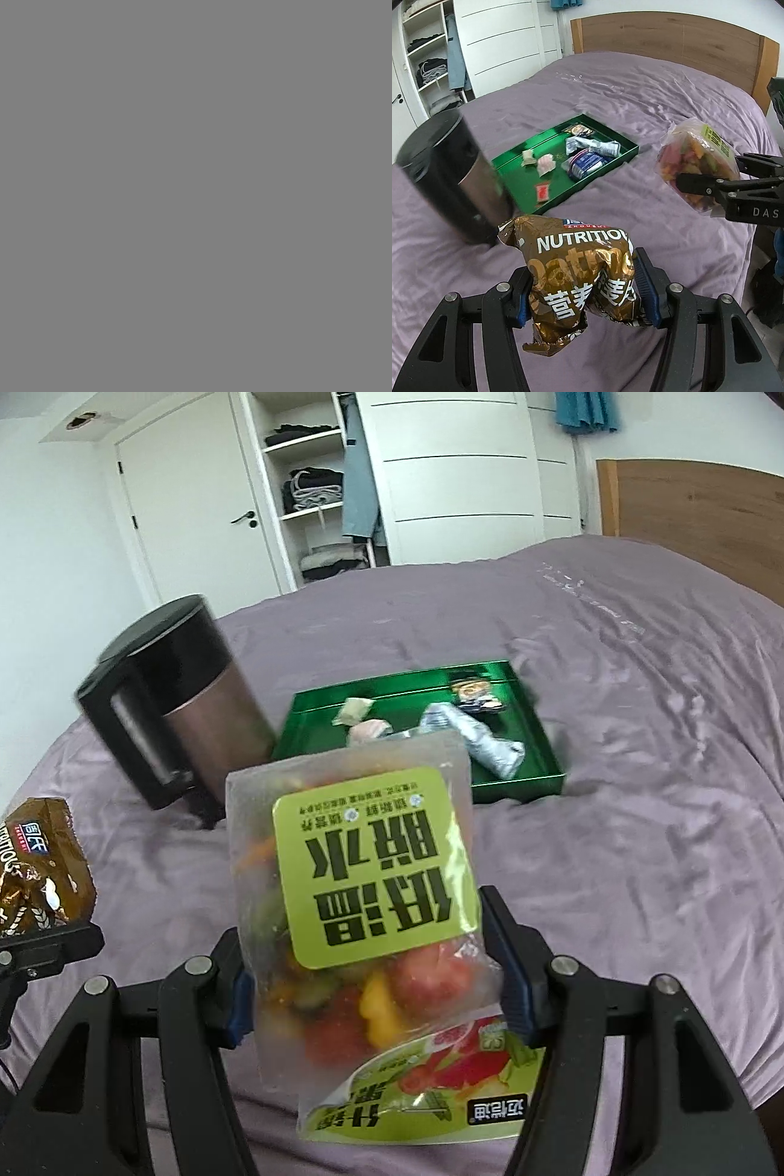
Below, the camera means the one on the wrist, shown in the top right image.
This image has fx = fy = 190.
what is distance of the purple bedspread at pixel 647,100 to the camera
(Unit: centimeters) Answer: approximately 58.5 cm
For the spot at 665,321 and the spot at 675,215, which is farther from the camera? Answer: the spot at 675,215
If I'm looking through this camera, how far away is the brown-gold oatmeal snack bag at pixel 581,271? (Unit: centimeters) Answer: approximately 6.7 cm
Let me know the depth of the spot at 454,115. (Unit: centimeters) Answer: approximately 19.5 cm
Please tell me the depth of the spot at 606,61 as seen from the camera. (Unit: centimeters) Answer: approximately 80.8 cm
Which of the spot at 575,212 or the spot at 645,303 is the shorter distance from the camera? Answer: the spot at 645,303
